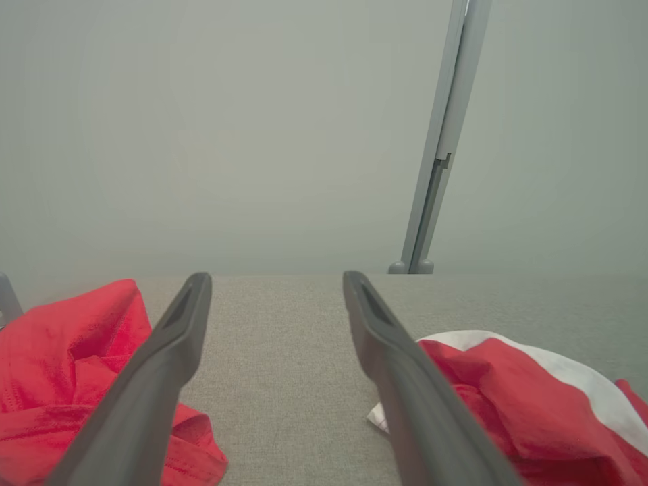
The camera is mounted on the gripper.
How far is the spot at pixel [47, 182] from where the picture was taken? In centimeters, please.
60.4

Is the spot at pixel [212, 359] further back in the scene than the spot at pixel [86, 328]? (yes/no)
Yes

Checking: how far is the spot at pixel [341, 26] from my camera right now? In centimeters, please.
61.7

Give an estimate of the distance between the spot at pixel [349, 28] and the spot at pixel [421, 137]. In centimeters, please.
25.6

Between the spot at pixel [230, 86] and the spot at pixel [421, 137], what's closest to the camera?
spot at pixel [230, 86]

